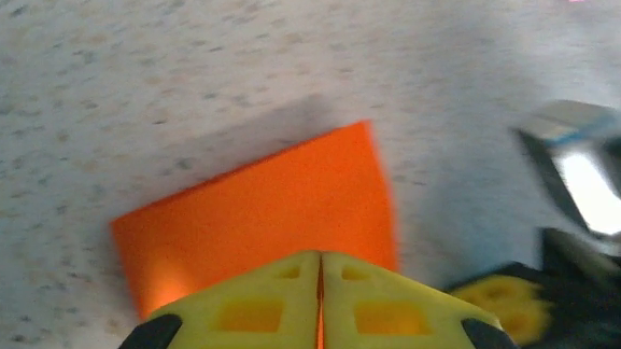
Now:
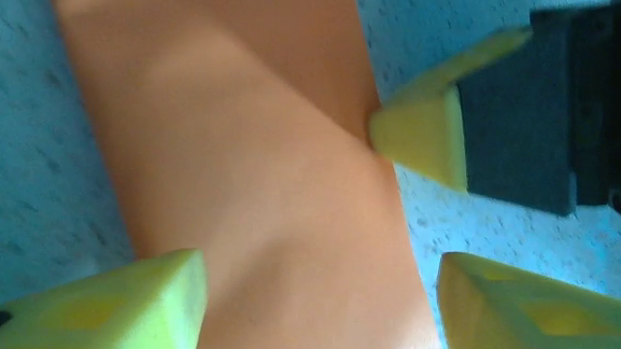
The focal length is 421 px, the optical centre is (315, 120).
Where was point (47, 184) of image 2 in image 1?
out of view
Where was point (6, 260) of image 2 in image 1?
out of view
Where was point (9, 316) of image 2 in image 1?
on the gripper
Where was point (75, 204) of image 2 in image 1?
out of view
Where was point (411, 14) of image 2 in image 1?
[445, 179]
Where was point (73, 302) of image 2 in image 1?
on the gripper
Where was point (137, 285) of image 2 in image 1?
on the gripper
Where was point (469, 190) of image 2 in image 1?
out of view
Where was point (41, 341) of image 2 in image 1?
on the gripper
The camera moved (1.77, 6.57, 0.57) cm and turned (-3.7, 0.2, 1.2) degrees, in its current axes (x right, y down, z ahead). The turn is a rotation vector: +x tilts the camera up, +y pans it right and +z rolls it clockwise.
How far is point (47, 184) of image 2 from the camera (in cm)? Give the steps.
Same point in image 1: out of view, so can't triangulate
Depth ≈ 11.7 cm
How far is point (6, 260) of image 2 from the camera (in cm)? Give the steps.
Same point in image 1: out of view, so can't triangulate
Depth ≈ 11.0 cm
